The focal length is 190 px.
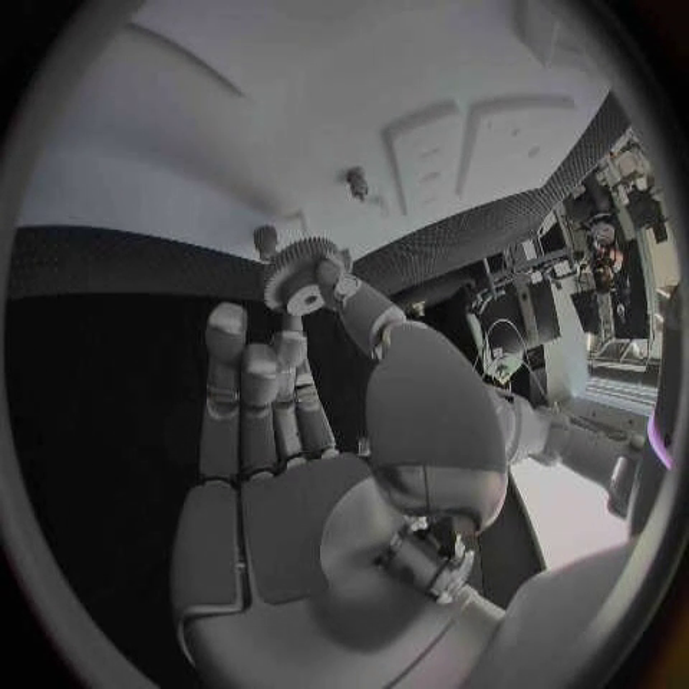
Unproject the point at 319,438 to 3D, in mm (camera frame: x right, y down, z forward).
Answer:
(-12, 46, 111)

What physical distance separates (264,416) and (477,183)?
0.264 metres

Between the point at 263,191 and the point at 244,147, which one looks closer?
the point at 244,147

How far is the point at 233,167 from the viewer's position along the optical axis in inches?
3.45

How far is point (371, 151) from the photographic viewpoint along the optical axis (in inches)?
4.33

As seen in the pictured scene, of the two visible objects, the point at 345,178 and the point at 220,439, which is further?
the point at 345,178

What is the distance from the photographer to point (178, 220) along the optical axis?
99 millimetres

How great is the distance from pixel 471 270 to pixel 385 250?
120.2cm

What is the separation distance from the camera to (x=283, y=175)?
110 millimetres

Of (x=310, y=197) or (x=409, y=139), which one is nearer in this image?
(x=409, y=139)

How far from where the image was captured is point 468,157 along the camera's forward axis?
11.3 cm

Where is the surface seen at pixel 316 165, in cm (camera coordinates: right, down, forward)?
(-1.6, -9.9, 11.2)

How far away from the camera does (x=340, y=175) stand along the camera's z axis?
0.126 meters

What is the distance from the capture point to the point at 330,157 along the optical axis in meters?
0.108

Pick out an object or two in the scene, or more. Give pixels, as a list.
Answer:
- small grey toothed gear (297, 269)

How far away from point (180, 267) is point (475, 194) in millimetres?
338

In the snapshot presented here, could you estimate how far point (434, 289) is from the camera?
1289 mm

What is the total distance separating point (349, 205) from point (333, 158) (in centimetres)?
5.7
